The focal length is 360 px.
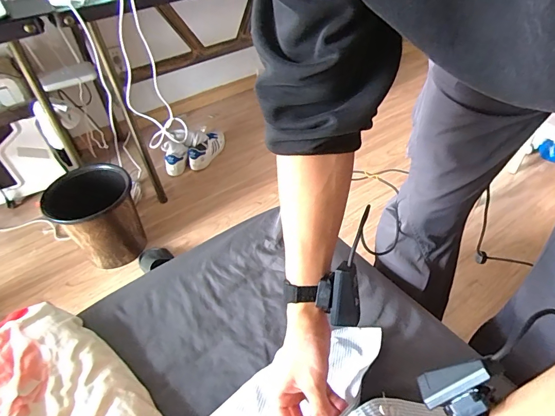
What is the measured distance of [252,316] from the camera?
2.082 feet

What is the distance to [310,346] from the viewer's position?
41.5 centimetres

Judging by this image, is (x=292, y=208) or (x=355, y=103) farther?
(x=292, y=208)

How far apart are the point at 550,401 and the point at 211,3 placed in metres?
1.606

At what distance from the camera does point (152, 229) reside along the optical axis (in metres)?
1.367

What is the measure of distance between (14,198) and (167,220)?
0.682 metres

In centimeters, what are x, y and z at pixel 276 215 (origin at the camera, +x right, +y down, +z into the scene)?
(-0.2, 1.7, 77.0)

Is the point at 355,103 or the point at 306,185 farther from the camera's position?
the point at 306,185

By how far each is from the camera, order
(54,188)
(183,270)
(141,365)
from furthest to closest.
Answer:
(54,188), (183,270), (141,365)

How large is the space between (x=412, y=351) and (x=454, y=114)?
1.194 feet

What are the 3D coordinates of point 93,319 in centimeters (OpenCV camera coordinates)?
(-32.4, 19.7, 64.1)

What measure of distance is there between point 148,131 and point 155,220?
2.760ft

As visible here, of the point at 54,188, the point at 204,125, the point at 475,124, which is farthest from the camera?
the point at 204,125

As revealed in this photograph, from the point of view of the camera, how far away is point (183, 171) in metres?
1.593

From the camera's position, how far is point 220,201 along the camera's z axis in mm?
1477

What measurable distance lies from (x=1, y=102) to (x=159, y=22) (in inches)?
24.11

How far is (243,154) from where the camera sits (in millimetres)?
1673

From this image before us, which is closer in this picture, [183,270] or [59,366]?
[59,366]

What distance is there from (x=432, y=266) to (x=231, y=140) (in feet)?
4.101

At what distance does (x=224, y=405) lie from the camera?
0.509 metres

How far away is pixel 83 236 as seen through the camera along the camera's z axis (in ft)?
3.627

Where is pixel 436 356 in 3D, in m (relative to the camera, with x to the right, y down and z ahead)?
(0.244, 0.228, 0.558)

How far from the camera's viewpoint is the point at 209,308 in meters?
0.644
